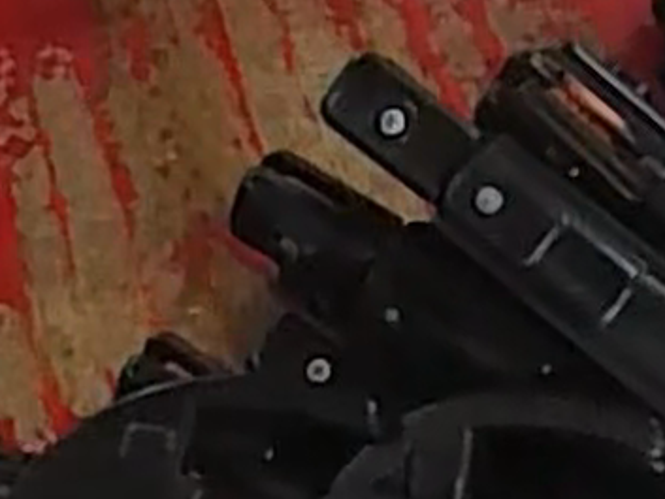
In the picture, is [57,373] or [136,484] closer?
[136,484]

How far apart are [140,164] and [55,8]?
3.00 inches

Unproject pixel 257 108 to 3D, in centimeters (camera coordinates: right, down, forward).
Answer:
(-2.7, -5.1, 53.2)

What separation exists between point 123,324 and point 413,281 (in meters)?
0.141

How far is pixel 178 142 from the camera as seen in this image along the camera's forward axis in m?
0.526

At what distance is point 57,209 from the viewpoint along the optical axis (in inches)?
20.24

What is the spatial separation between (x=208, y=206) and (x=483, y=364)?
0.158 m

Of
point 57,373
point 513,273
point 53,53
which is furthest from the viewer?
point 53,53

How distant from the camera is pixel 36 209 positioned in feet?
1.685

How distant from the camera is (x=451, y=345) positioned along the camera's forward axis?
38.8 cm

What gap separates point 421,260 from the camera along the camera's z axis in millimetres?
390

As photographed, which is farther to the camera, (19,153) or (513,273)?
(19,153)

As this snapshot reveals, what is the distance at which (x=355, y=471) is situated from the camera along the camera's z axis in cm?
38.6

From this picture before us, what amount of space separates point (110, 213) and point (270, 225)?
127mm

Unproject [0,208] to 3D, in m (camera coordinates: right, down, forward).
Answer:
(-0.114, -0.014, 0.516)

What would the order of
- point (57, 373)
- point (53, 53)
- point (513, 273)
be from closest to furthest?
point (513, 273), point (57, 373), point (53, 53)

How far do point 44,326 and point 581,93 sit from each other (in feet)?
0.674

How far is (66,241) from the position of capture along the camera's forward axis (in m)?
0.508

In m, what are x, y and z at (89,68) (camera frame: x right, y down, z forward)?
(-0.089, -0.066, 0.545)

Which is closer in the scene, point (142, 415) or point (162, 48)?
point (142, 415)

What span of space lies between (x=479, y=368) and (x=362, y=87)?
0.262ft

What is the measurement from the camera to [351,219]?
39.9cm

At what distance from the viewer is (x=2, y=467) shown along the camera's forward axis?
0.386m
